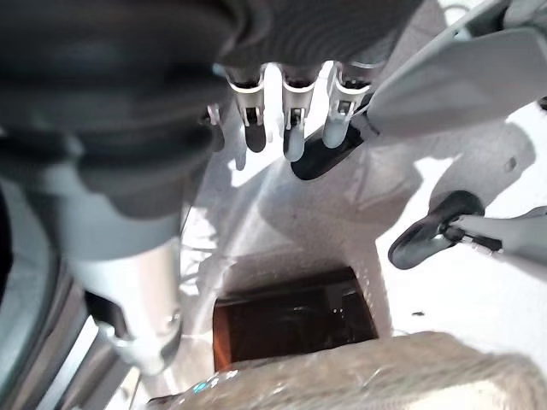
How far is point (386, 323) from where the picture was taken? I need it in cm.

Approximately 60 cm.

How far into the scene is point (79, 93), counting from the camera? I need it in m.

0.04 m or so.

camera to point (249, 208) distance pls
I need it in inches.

Estimated at 21 in.

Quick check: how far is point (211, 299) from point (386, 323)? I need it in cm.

Roughly 40 cm in a straight line.

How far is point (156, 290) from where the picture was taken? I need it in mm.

That's 72 mm.

